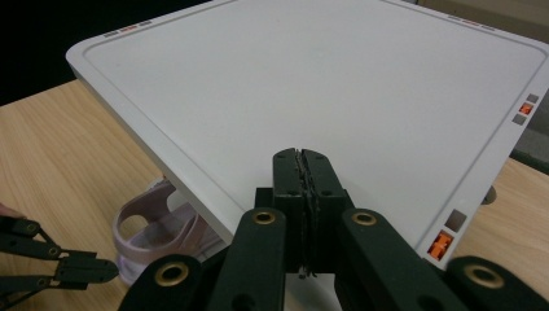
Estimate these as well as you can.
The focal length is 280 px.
Q: The white lid at (337, 83) is how far from the camera, in inches? Digits only.
A: 6.6
Q: Pixel (285, 134) is how far from the camera, in inches? Digits only.
A: 5.4
Q: The sandal at (152, 227) is how far from the camera, in inches? Digits only.
A: 11.0
Q: Pixel (391, 237) is how far from the camera, in inches? Digits only.
A: 2.4
Q: Pixel (275, 158) is how far from the camera, in inches? Digits only.
A: 3.6
Q: Pixel (184, 217) is how far from the camera, in inches? Digits only.
A: 11.1
Q: the depth at pixel (198, 193), in inches? Digits only.
A: 4.3
Q: What's the distance to pixel (367, 84) from the camera position, in inches? Digits only.
A: 6.5
